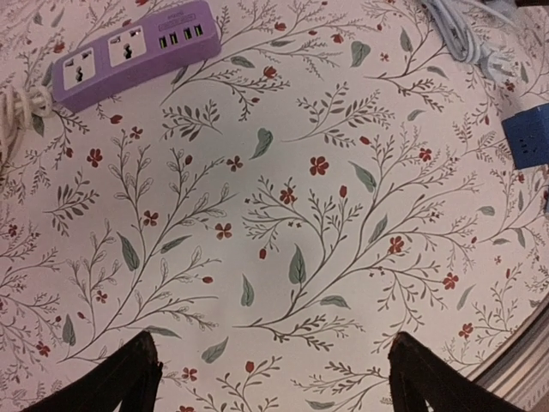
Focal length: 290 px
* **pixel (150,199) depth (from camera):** 23 centimeters.
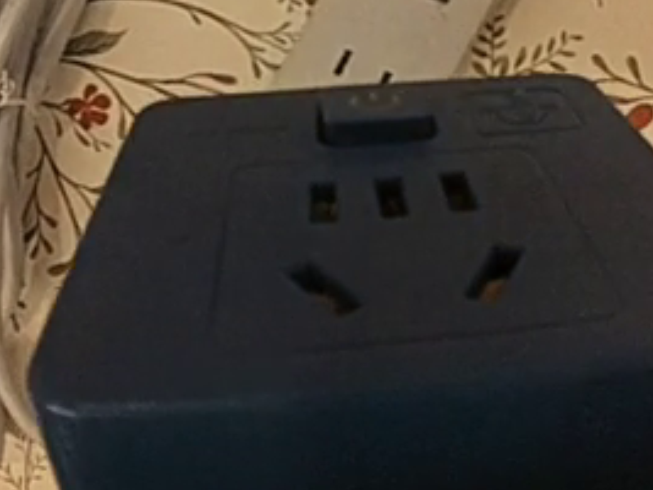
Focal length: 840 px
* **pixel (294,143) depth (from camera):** 9 centimeters.
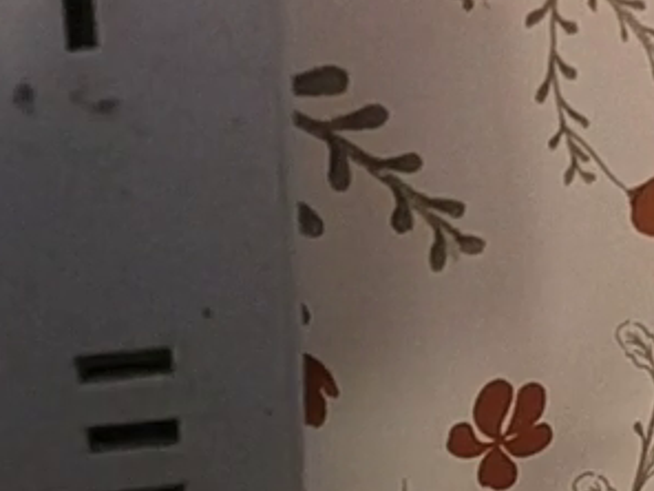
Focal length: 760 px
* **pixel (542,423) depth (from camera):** 10 centimeters.
